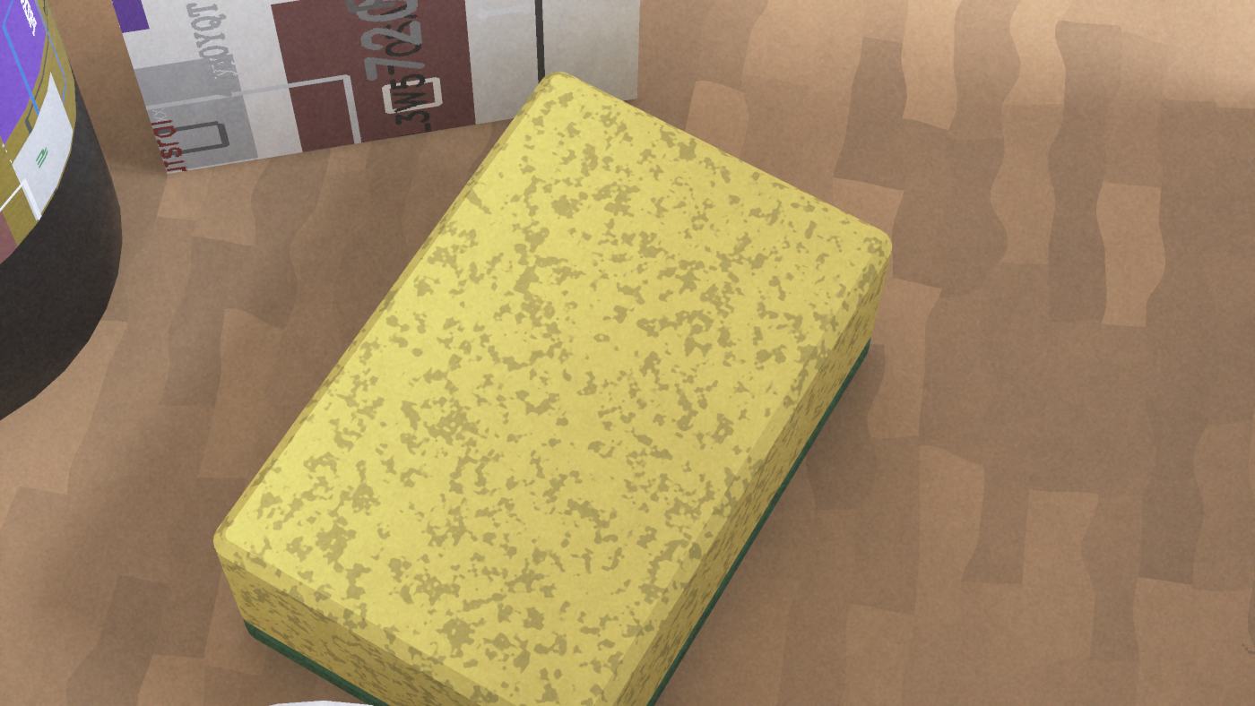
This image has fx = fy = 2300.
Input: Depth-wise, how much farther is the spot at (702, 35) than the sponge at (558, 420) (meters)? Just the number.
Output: 0.077
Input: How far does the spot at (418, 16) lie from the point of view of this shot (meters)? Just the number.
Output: 0.376
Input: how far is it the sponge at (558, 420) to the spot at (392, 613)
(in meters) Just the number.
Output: 0.038
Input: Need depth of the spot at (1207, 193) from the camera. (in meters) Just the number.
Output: 0.405
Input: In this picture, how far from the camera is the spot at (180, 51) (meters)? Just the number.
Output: 0.372
